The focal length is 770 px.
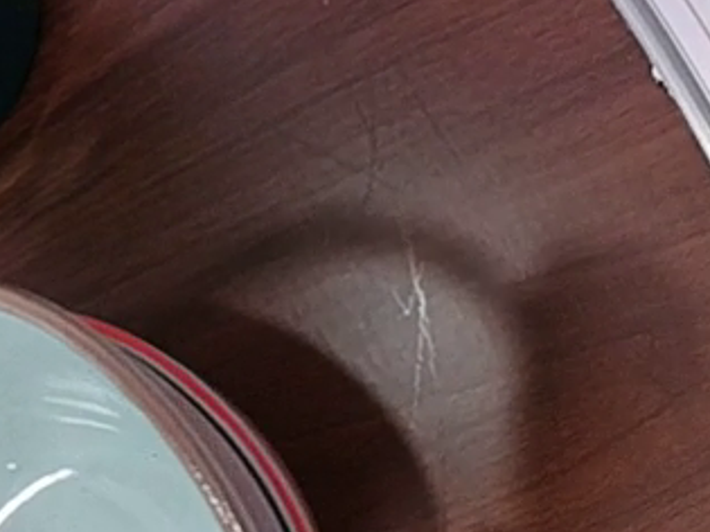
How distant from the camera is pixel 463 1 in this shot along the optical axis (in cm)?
17.1

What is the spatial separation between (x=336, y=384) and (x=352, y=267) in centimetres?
2.6

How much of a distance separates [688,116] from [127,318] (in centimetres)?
14.0

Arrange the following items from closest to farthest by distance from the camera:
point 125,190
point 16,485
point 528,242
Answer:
1. point 16,485
2. point 528,242
3. point 125,190

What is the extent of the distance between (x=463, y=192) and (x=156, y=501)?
9.3 centimetres

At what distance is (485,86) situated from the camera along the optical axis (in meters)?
0.169

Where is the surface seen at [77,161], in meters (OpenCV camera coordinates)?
(-0.071, -0.027, 0.187)

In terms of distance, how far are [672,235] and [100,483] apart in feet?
0.434

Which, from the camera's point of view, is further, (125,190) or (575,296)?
(125,190)

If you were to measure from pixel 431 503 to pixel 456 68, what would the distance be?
0.320 ft

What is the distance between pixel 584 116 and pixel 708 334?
55 millimetres

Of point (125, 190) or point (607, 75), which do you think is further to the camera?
point (125, 190)

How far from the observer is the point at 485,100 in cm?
16.8

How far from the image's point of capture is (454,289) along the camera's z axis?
166mm

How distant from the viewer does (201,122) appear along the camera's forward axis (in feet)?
0.595

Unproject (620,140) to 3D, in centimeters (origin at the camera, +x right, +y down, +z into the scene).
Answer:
(5.9, -2.8, 16.2)

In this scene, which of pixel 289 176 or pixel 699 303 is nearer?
pixel 699 303

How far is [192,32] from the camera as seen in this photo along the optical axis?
18.4 cm

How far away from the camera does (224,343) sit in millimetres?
175

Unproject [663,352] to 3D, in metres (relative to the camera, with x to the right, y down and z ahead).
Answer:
(0.067, 0.018, 0.156)

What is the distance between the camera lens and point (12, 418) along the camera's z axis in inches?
5.32

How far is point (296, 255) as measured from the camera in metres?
0.174

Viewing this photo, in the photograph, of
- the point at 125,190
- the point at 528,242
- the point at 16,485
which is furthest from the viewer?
the point at 125,190
